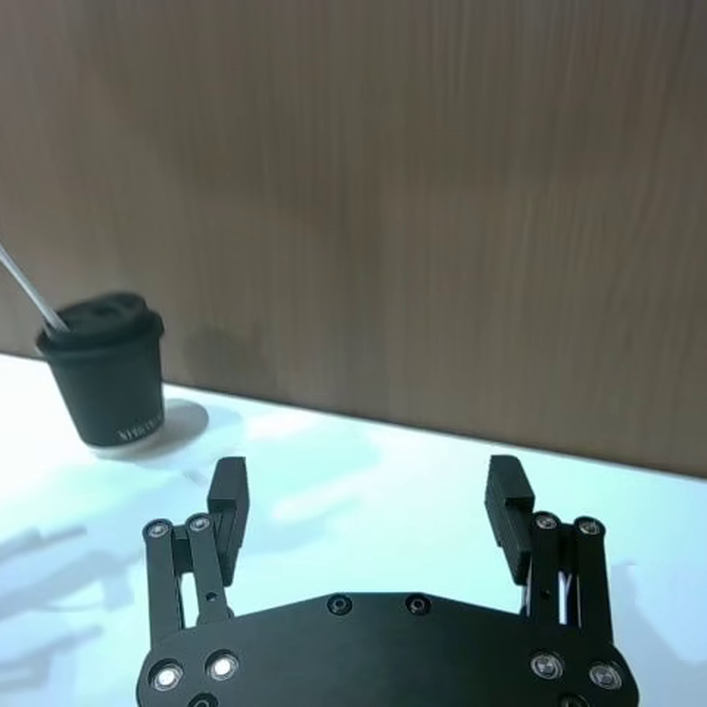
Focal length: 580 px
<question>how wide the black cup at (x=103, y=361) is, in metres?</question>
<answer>Something like 0.072 metres.</answer>
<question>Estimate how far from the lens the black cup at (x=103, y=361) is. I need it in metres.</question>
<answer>0.389 metres or so.</answer>
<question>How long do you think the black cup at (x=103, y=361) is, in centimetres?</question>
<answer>11.1 centimetres, roughly.</answer>
